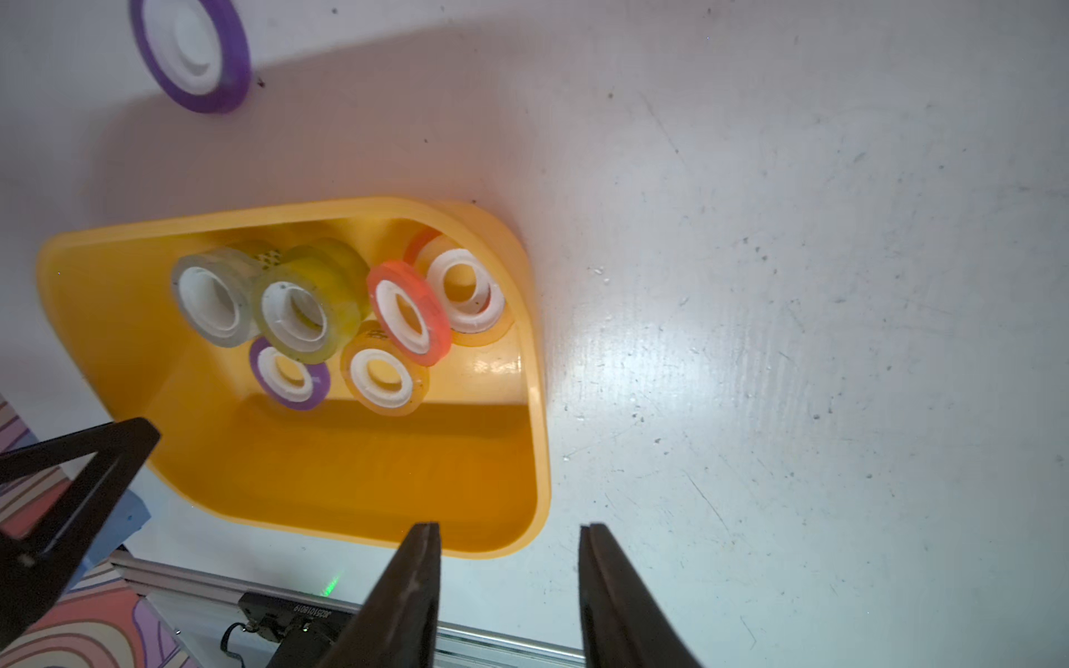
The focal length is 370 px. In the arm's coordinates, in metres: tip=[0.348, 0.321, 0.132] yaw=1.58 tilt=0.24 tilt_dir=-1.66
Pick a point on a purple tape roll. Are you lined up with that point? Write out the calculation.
Purple tape roll: at (306, 395)
Spot straight below the gripper: (576, 338)
Offset right in the picture ≈ -0.172 m
Offset up in the picture ≈ -0.053 m
Picture right, in the arm's axes = (cos(yaw), sin(yaw)) = (cos(1.58), sin(1.58)) = (-0.009, 1.000)
Picture up, in the arm's axes = (-sin(yaw), cos(yaw)) = (-1.000, -0.009)
Move = offset right × picture right + offset up × picture up = -0.172 × (-0.009, 1.000) + (-0.053) × (-1.000, -0.009) = (0.055, -0.172) m
Goal = tip + move = (0.348, 0.321) + (0.055, -0.172) = (0.403, 0.149) m
Length of the move = √(0.055² + (-0.172)²) = 0.181 m
Lined up (within 0.02 m)? 0.181 ≥ 0.02, so no
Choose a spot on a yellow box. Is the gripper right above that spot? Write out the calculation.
Yellow box: at (336, 471)
Spot straight below the gripper: (576, 338)
Offset right in the picture ≈ -0.150 m
Offset up in the picture ≈ -0.098 m
Picture right, in the arm's axes = (cos(yaw), sin(yaw)) = (cos(1.58), sin(1.58)) = (-0.009, 1.000)
Picture up, in the arm's axes = (-sin(yaw), cos(yaw)) = (-1.000, -0.009)
Move = offset right × picture right + offset up × picture up = -0.150 × (-0.009, 1.000) + (-0.098) × (-1.000, -0.009) = (0.099, -0.149) m
Goal = tip + move = (0.348, 0.321) + (0.099, -0.149) = (0.447, 0.172) m
Length of the move = √(0.099² + (-0.149)²) = 0.179 m
Lined up (within 0.02 m)? 0.179 ≥ 0.02, so no
